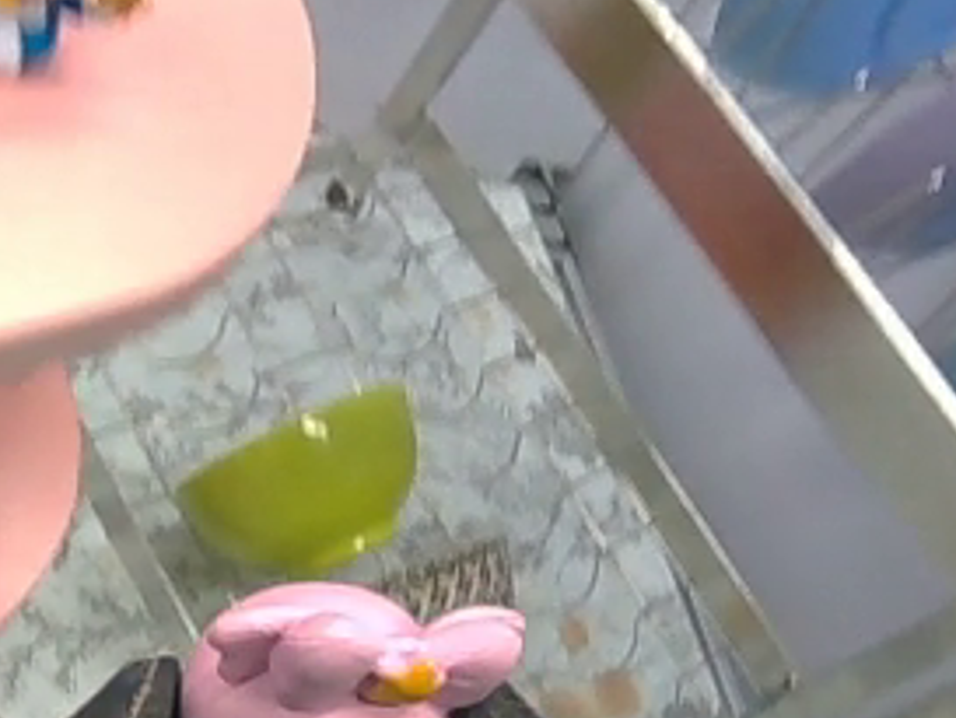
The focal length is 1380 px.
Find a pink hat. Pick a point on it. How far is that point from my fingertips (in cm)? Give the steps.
Where the fingertips would meet: at (317, 704), depth ≈ 14.9 cm
Pink hat: at (313, 674), depth ≈ 12.3 cm
Ahead = object depth - fingertip depth = 12.3 - 14.9 = -2.6 cm
Right of the fingertips ≈ 0.0 cm
Down from the fingertips ≈ -0.6 cm
Distance = √(ahead² + right² + down²) = √((-2.6)² + 0.0² + (-0.6)²) = 2.7 cm
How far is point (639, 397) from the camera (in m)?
0.875
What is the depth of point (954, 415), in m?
0.320
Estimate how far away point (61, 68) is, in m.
0.255
